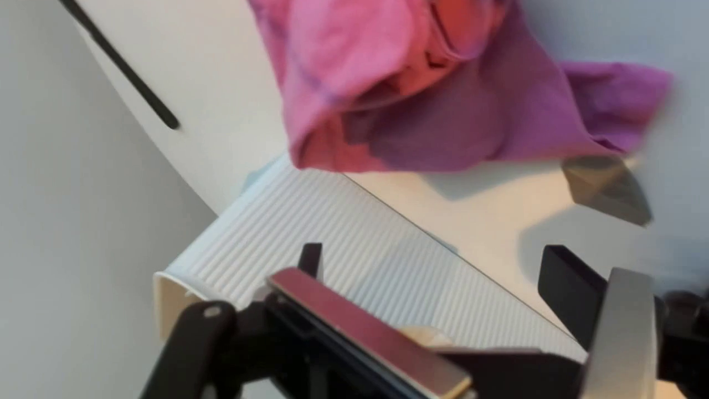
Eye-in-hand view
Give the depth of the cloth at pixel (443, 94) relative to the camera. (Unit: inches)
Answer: 7.1 inches
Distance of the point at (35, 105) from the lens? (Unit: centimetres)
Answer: 50.0 centimetres
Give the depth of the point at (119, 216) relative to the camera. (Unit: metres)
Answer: 0.613 metres
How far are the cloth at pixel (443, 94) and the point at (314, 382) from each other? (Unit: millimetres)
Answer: 133 millimetres
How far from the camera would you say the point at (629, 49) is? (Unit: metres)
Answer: 0.160 metres
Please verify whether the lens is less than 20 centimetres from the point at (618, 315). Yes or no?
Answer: yes
